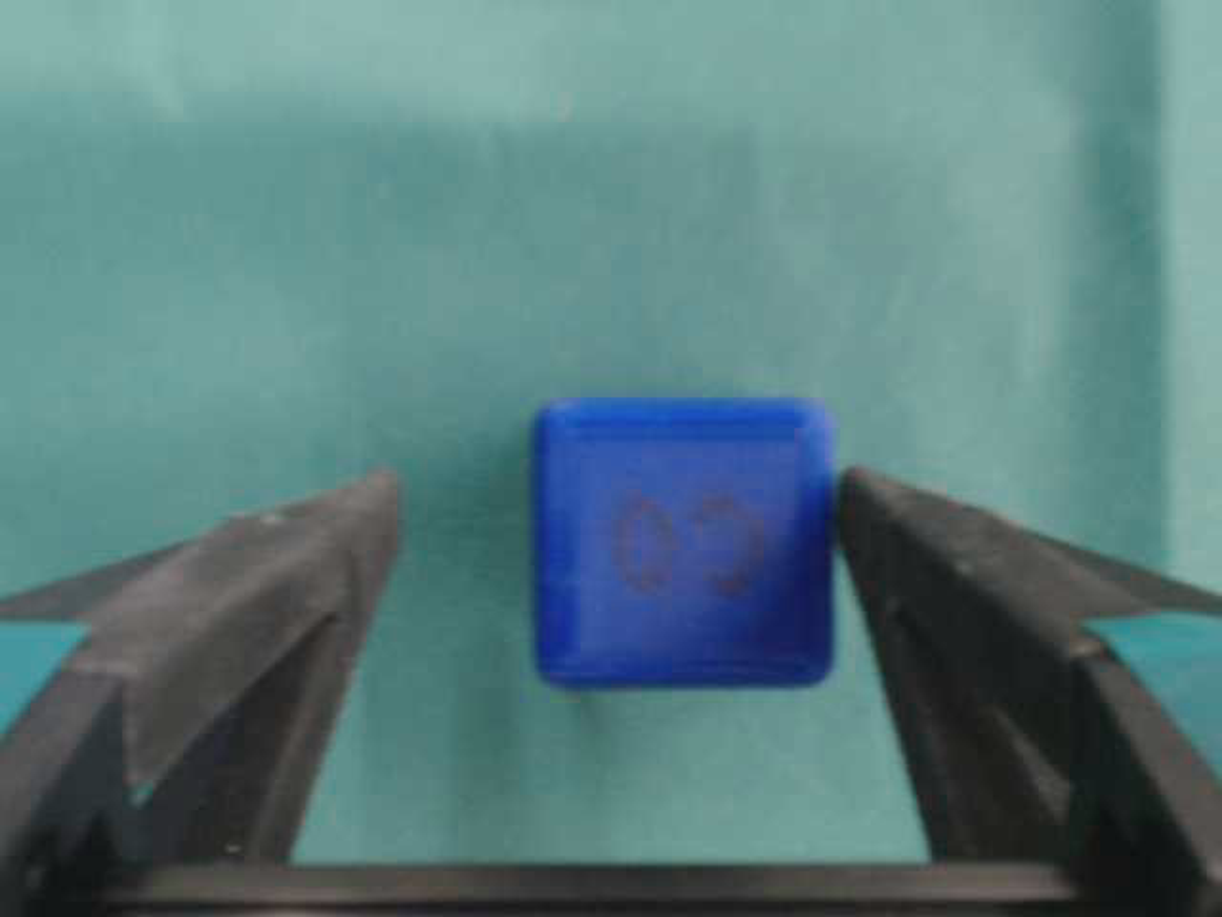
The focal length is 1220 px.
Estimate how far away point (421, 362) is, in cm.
19.4
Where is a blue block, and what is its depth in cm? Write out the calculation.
Position in the image: (686, 541)
Edge pixels: (533, 542), (831, 542)
Size in the image = 831 - 533 = 298 px
True size ~ 3.8 cm
Depth = focal length * true size / size in the image = 1220 * 3.8 / 298 = 15.6 cm
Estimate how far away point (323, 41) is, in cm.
19.5
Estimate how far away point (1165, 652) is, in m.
0.10
